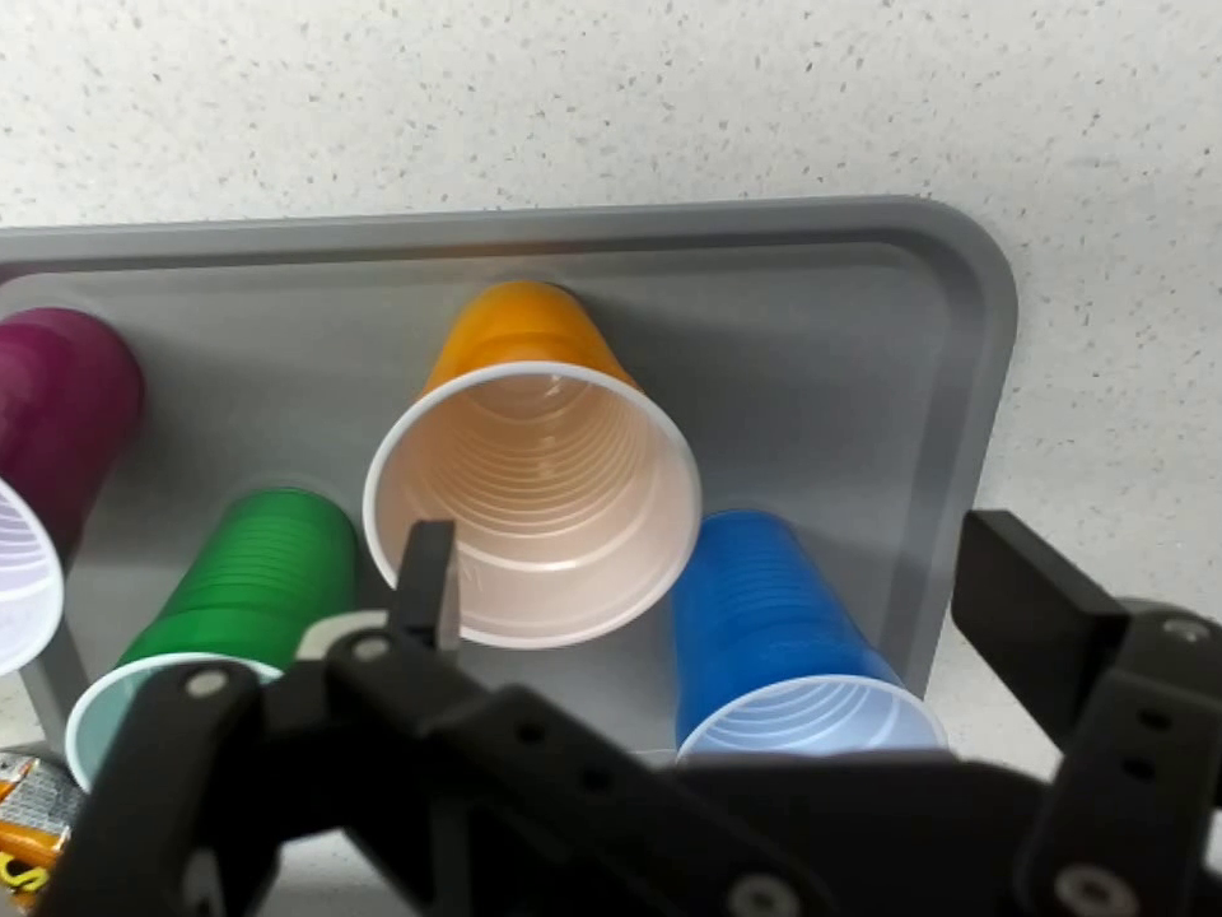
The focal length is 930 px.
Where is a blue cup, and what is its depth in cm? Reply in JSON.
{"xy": [787, 683], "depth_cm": 29.1}
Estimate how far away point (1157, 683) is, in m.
0.09
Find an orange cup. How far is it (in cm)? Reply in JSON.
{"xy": [532, 450], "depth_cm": 35.4}
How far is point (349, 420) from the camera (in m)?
0.37
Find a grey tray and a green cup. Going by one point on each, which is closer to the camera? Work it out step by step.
Grey tray: pixel (805, 320), depth: about 35.8 cm
Green cup: pixel (266, 581), depth: about 32.3 cm
Depths: 32.3 < 35.8
Answer: green cup
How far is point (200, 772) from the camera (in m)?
0.09
